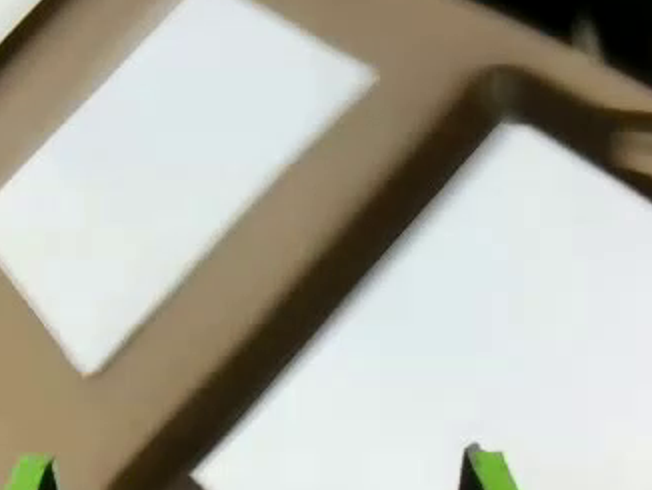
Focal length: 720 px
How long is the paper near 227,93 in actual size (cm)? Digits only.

29.9

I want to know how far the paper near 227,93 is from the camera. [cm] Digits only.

54.8

